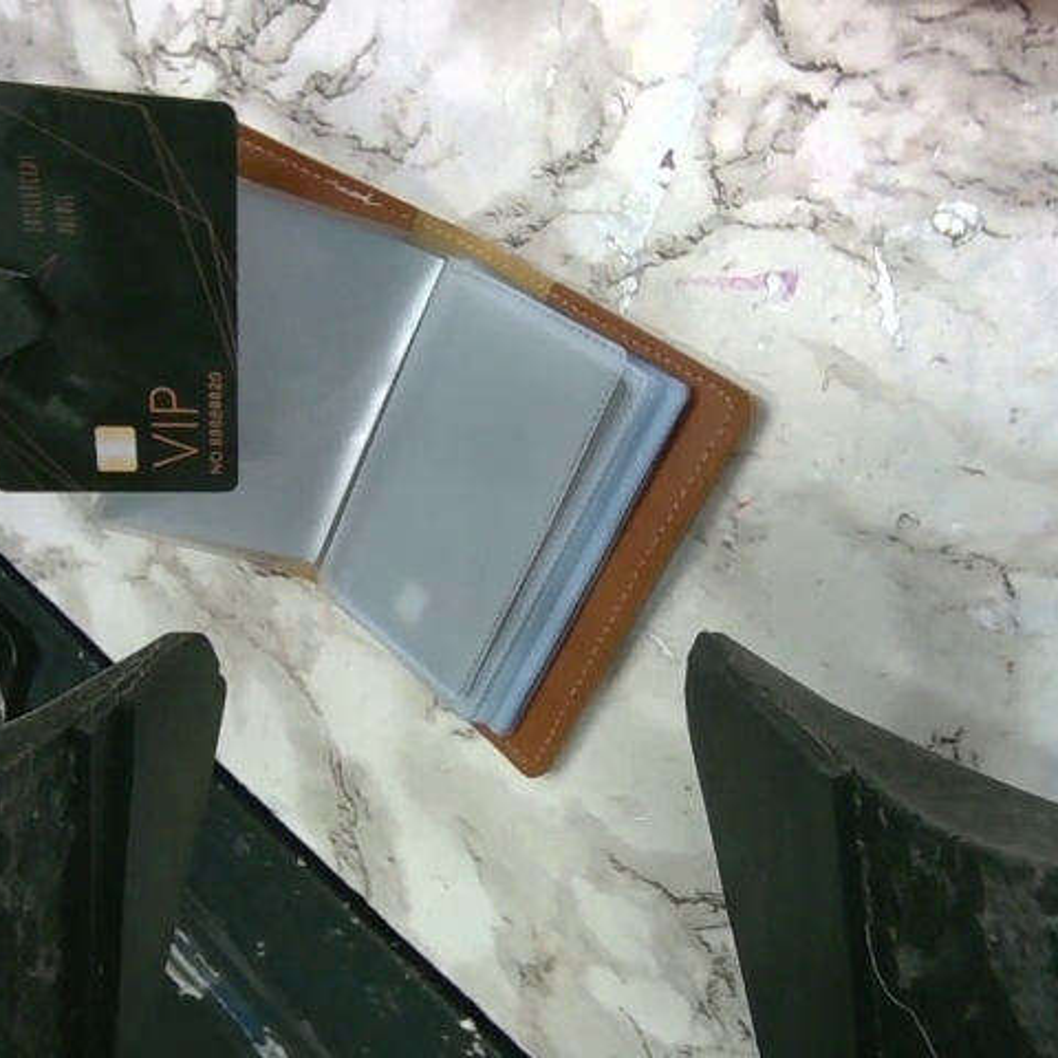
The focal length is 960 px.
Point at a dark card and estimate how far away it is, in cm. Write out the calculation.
Position in the image: (89, 170)
Endpoints: (89, 91), (89, 490)
Span in pixels = 490 - 91 = 399 px
True span ≈ 8.2 cm
Distance = focal length × true span / span in pixels = 960 × 8.2 / 399 = 19.7 cm
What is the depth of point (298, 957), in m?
0.29
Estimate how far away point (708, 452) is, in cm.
19.9
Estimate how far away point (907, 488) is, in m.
0.18
